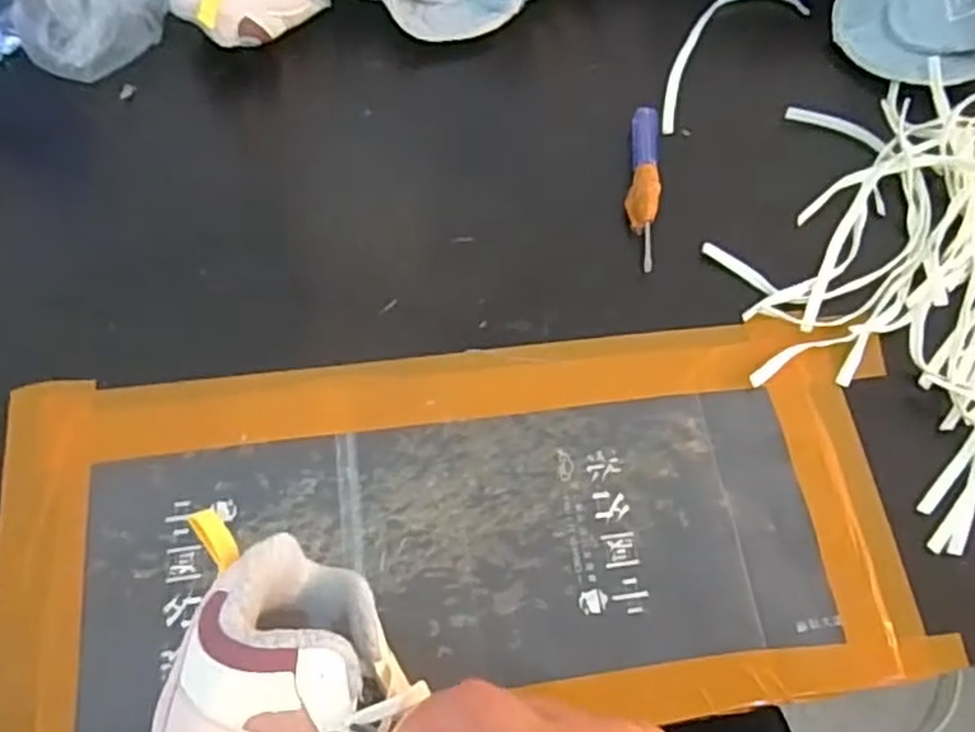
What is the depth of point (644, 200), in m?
0.47
